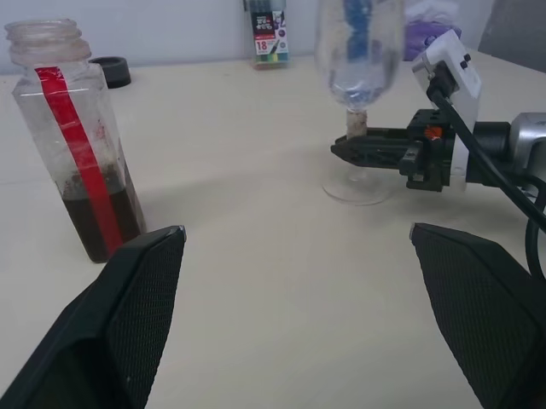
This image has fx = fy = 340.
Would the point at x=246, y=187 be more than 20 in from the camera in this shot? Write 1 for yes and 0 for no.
0

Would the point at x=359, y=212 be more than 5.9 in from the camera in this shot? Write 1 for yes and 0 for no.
1

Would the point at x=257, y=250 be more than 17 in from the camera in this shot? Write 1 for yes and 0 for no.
0

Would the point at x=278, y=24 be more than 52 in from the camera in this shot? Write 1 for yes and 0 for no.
0

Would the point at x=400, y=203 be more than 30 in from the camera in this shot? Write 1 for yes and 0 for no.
0

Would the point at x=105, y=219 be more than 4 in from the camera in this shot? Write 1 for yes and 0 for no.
1

